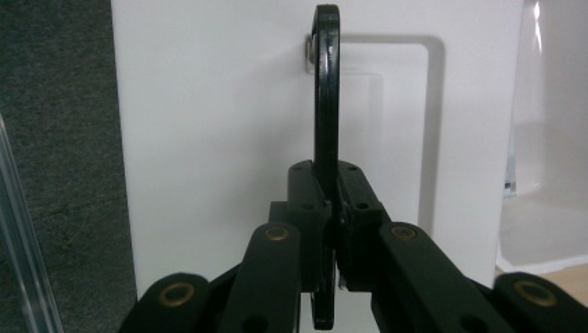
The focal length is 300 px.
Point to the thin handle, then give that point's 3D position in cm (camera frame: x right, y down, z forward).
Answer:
(326, 104), at (1.0, -1.8, 8.9)

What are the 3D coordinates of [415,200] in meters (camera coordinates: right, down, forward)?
(0.077, 0.021, 0.191)

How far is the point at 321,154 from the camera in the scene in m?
0.092

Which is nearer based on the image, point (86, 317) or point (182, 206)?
point (182, 206)

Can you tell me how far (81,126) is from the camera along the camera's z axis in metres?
0.868

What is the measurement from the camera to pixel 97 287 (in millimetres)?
947

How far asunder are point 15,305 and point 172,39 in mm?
1166

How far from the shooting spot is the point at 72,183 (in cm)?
88.6

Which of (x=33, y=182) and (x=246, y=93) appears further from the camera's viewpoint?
(x=33, y=182)

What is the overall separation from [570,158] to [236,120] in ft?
1.238

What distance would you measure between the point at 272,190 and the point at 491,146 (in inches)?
5.60

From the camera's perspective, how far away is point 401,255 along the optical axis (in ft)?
0.215

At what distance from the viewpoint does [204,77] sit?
164 mm

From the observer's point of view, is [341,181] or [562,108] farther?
[562,108]

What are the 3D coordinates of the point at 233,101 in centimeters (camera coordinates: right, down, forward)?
(-3.4, -3.6, 16.8)

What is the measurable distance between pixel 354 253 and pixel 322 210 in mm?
14

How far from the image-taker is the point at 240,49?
0.537 feet

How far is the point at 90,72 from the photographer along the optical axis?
0.853 m
